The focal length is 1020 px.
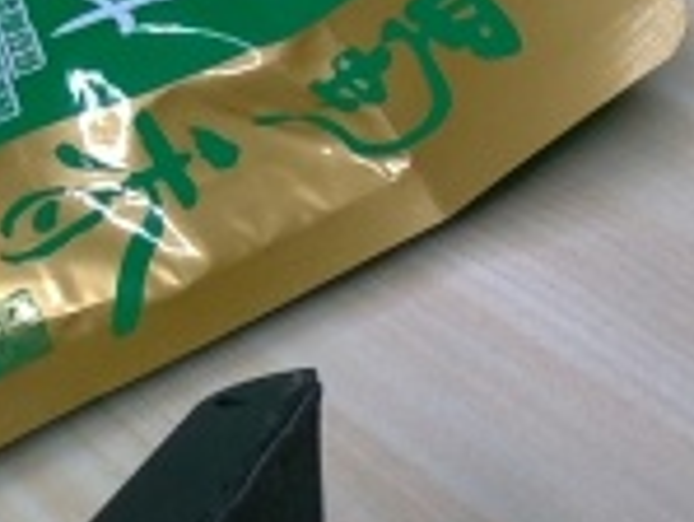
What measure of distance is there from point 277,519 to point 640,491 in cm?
7.3

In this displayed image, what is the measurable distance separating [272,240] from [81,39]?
0.214 feet

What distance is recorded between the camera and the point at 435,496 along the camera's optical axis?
0.149 m

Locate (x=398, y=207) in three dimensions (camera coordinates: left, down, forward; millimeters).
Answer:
(-9, -9, 178)

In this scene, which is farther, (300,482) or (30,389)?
(30,389)

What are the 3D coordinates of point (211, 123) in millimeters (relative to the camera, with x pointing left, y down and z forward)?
(24, -25, 198)

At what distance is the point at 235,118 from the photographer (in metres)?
0.197

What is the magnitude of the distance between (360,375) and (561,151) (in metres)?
0.054

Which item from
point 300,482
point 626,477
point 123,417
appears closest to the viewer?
point 300,482

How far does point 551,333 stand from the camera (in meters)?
0.158

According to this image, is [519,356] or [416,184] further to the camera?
[416,184]

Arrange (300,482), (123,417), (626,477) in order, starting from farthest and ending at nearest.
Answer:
(123,417) → (626,477) → (300,482)

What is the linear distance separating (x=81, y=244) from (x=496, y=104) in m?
0.077

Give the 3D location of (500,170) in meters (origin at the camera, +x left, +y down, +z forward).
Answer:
(-0.027, -0.015, 0.174)

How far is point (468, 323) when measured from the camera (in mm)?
164

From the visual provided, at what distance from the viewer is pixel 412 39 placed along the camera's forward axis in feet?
0.641

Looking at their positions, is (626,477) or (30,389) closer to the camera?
(626,477)

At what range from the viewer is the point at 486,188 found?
6.98 inches

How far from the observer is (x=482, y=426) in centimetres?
15.3

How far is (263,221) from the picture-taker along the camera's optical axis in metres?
0.183

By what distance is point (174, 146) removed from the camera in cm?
19.7

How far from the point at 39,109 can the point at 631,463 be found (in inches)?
5.13
